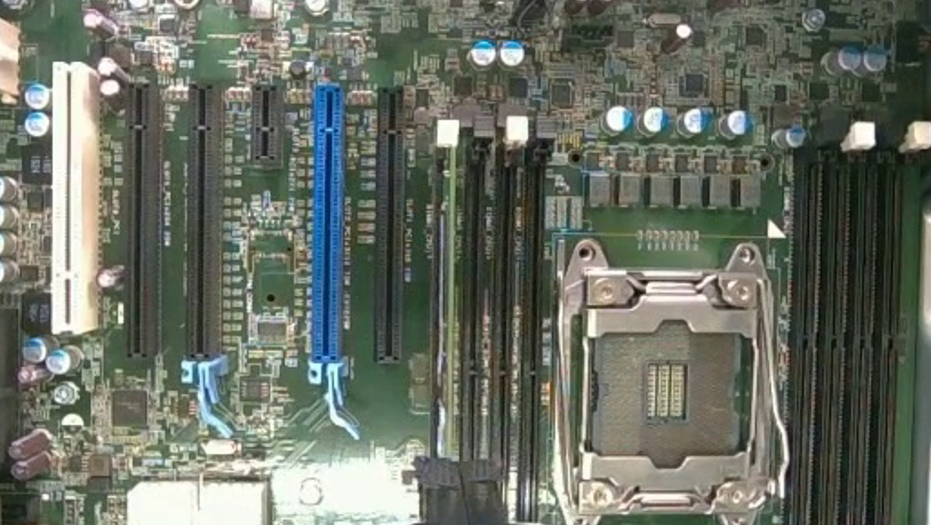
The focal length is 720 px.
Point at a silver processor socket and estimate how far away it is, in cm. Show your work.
Position in the image: (666, 380)
Opposite edges: (670, 269), (670, 513)
Span in the image = 513 - 269 = 244 px
True span ≈ 8.3 cm
Depth = focal length * true span / span in the image = 720 * 8.3 / 244 = 24.5 cm
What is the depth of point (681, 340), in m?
0.243
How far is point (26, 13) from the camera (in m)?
0.235
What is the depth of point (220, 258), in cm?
23.9
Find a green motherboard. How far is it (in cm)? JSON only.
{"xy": [285, 358], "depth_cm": 24.2}
